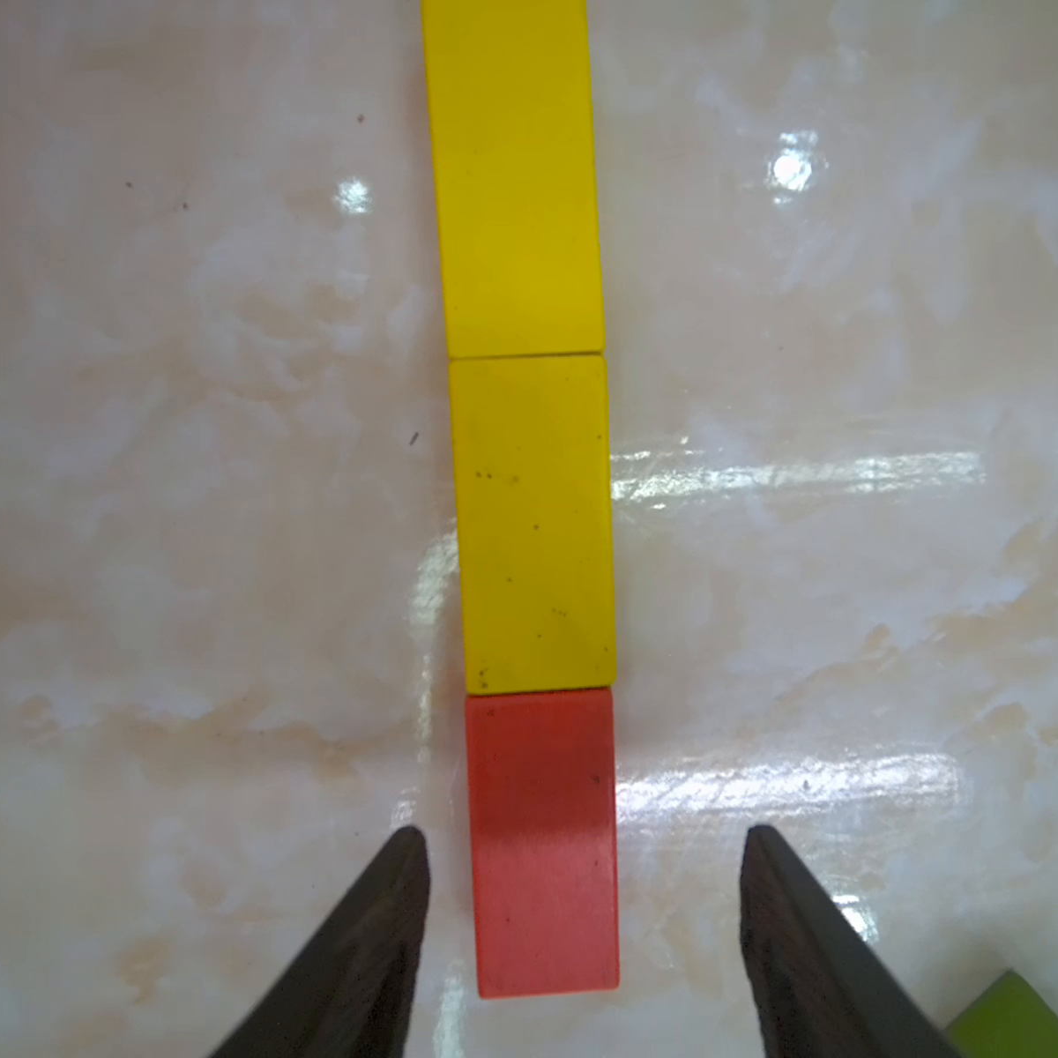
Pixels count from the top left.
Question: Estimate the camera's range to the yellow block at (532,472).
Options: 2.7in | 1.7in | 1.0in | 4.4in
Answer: 4.4in

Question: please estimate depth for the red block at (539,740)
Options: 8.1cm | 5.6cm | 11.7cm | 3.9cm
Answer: 11.7cm

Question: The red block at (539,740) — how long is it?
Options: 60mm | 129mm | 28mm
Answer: 60mm

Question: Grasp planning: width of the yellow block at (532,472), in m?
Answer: 0.029m

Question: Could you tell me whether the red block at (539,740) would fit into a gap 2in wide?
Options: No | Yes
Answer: Yes

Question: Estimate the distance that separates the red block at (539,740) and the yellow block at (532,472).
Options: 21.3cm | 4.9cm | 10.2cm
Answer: 4.9cm

